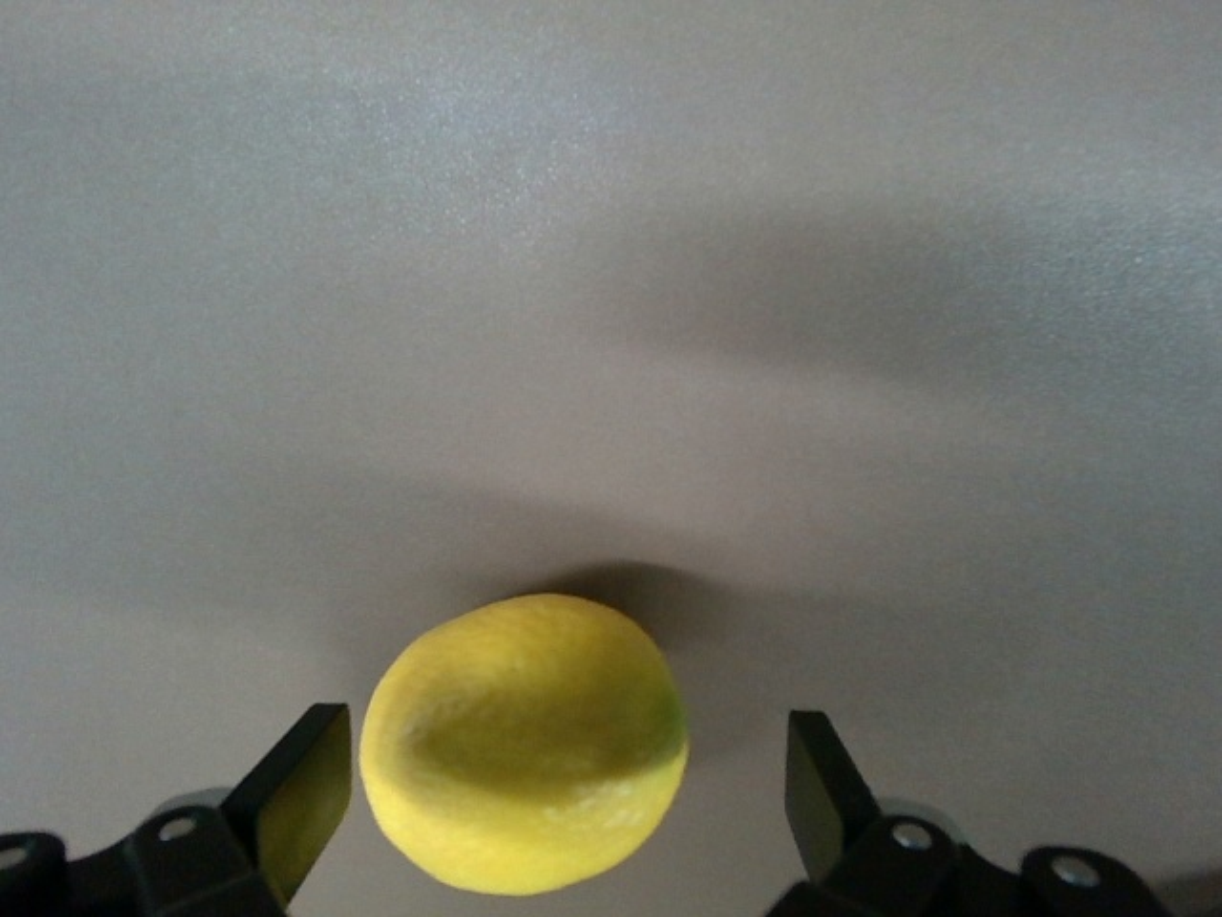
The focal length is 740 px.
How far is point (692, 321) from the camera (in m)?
0.170
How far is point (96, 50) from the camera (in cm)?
16.6
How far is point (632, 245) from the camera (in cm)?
16.6
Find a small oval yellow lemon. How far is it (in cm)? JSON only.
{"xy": [526, 742], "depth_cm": 14.5}
